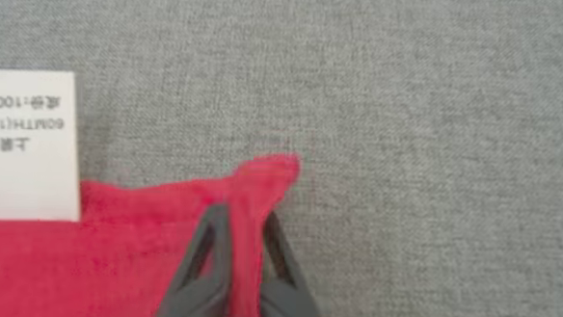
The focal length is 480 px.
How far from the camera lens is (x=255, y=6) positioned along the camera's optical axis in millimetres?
144

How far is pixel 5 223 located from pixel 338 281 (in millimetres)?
77

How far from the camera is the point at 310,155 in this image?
11.5 cm

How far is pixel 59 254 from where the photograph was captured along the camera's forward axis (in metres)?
0.10

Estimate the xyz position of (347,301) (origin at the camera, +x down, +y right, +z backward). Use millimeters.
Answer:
(30, 14, -96)

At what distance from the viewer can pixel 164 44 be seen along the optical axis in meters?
0.14

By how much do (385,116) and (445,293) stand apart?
47 mm

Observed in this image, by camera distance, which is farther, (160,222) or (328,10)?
(328,10)

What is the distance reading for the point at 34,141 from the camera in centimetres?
9.4

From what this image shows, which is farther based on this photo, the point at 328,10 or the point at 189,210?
the point at 328,10

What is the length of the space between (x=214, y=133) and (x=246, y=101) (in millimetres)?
13

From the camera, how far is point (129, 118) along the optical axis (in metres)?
0.12

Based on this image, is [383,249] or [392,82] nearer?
[383,249]

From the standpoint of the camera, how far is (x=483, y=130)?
12.1cm

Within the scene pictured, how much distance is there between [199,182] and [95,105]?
38mm

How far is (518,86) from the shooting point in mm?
129

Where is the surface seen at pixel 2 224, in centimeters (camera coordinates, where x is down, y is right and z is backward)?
(1.5, -6.4, -10.3)
